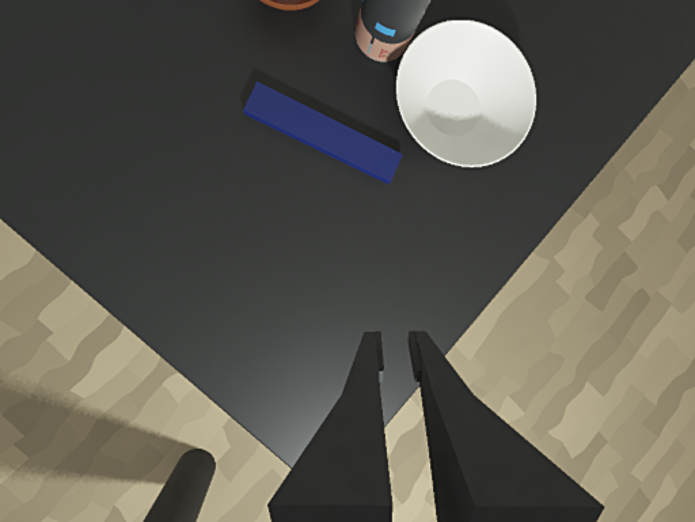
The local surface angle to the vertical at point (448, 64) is 53°.
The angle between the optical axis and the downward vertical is 9°.
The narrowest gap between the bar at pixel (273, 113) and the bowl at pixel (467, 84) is 23 mm.
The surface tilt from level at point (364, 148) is 0°.
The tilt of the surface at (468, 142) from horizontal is 36°.
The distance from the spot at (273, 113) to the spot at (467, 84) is 197 mm.
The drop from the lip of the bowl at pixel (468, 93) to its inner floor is 31 mm.
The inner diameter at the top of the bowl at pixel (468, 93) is 134 mm.
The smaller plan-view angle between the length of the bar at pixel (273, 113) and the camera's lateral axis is 24°.
